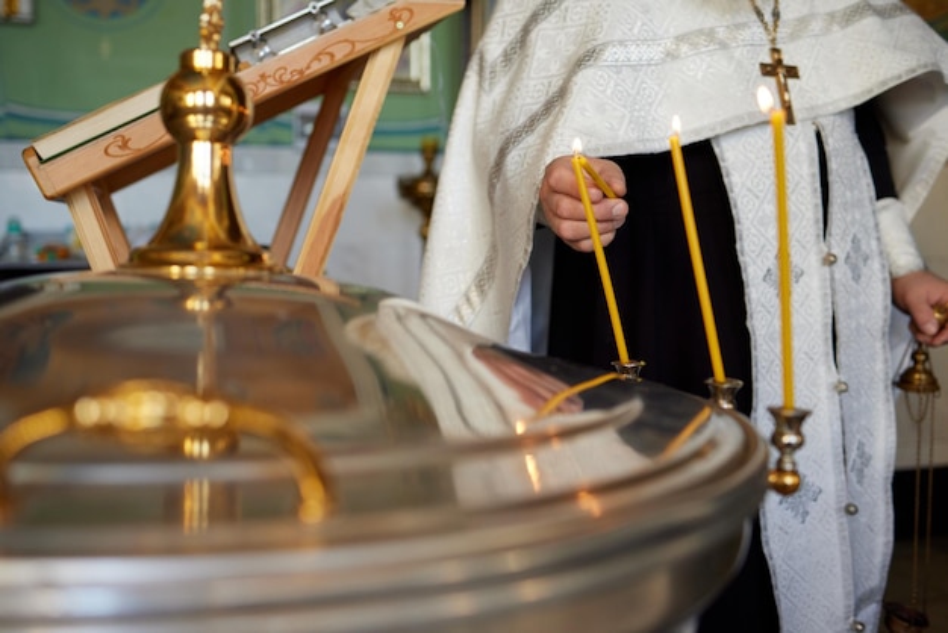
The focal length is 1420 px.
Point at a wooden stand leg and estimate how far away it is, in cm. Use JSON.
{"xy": [349, 159], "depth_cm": 138.8}
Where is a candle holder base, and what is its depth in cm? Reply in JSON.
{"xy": [786, 449], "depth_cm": 87.9}
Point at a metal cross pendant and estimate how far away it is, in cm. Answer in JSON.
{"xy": [782, 81], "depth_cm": 144.1}
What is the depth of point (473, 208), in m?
1.604
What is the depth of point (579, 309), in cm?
162.5
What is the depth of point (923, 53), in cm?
155.2
